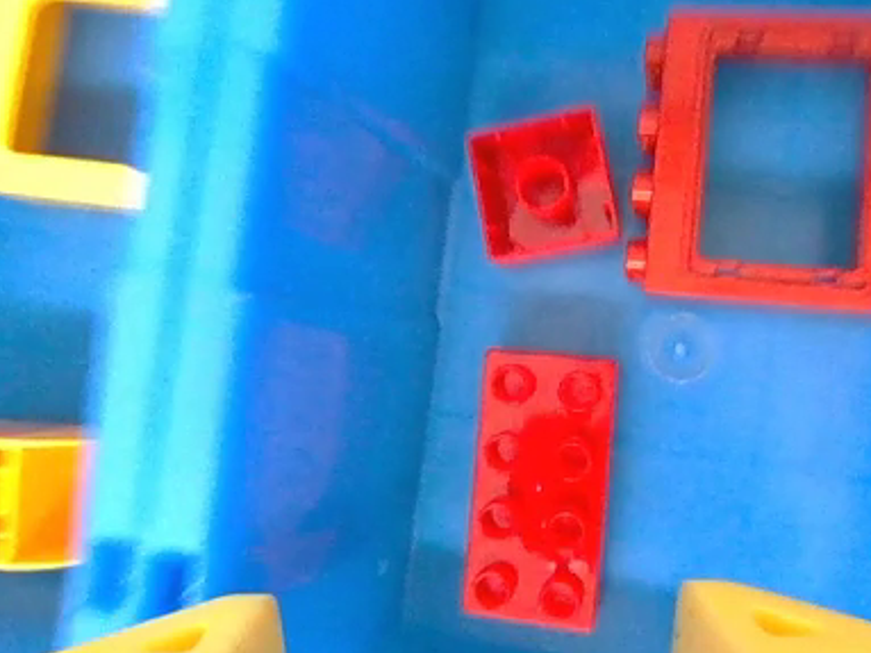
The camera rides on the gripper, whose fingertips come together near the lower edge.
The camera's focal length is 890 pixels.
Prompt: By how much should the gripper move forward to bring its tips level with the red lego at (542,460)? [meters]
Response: 0.102 meters

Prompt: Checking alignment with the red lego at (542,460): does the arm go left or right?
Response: Right

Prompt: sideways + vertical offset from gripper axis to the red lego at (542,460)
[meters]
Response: Right by 0.017 meters, down by 0.052 meters

